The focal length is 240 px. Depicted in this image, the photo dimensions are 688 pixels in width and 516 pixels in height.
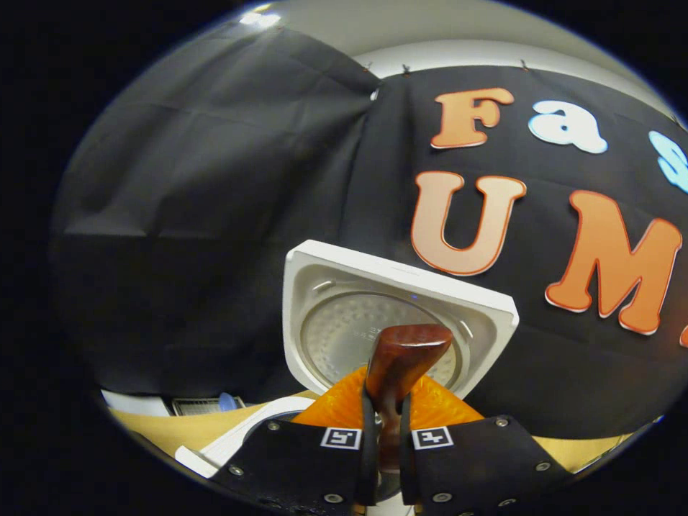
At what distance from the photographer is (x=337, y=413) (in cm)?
8.3

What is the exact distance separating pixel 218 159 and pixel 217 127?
13.6 cm

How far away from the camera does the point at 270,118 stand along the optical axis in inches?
27.92

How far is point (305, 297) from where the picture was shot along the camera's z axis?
22.6cm

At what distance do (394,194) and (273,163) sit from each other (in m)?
0.468

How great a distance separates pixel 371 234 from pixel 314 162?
37.0 centimetres

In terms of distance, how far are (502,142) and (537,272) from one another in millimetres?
408

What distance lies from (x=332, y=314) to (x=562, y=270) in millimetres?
477

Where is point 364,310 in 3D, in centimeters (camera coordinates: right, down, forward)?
(1.9, 5.7, 21.4)

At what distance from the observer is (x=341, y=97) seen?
0.747 m

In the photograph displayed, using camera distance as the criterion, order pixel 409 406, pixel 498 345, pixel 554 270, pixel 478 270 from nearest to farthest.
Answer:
pixel 409 406, pixel 498 345, pixel 554 270, pixel 478 270

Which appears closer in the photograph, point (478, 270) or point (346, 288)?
point (346, 288)

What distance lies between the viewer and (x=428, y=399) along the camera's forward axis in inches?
3.50

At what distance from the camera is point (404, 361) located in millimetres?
77

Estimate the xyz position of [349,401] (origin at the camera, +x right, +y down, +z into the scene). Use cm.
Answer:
(-0.1, 7.9, 9.3)

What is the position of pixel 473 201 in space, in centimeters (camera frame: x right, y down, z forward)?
(32.6, -16.9, 51.1)

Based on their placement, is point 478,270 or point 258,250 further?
point 258,250

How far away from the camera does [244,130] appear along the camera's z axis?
0.665m

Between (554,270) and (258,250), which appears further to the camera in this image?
(258,250)

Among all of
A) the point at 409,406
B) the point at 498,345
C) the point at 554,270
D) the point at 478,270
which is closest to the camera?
the point at 409,406

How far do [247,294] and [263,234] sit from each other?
10.60 inches

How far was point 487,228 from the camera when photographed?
471 millimetres

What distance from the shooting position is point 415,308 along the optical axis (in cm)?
18.7
